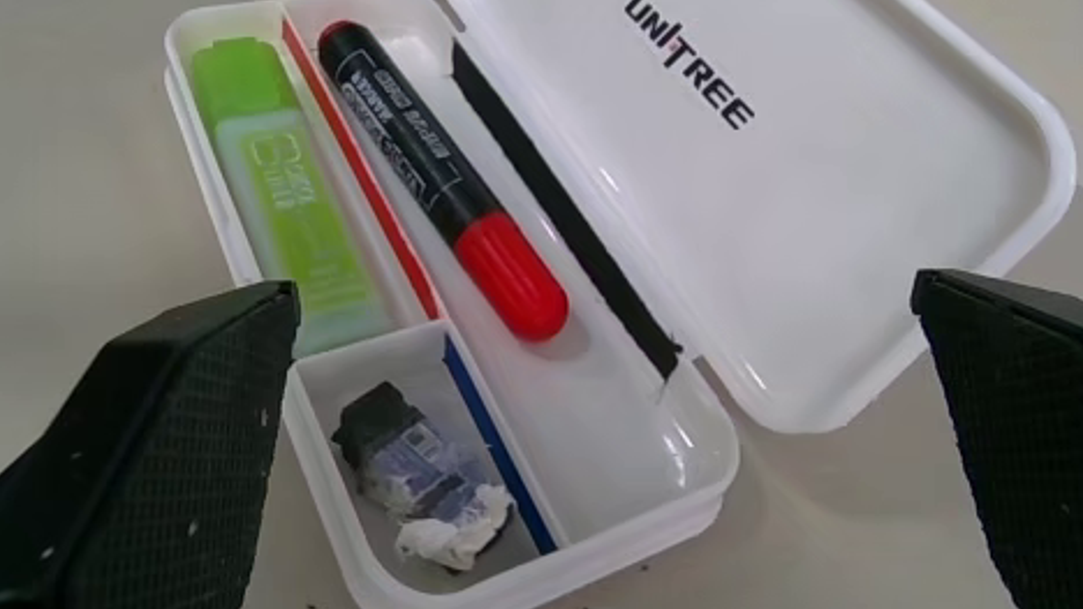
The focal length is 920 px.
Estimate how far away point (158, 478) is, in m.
0.07
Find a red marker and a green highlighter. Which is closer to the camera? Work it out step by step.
Red marker: pixel (420, 149), depth ≈ 24.9 cm
Green highlighter: pixel (297, 228), depth ≈ 22.6 cm
Depths: 22.6 < 24.9
Closer: green highlighter
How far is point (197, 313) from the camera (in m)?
0.09
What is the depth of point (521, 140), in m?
0.27
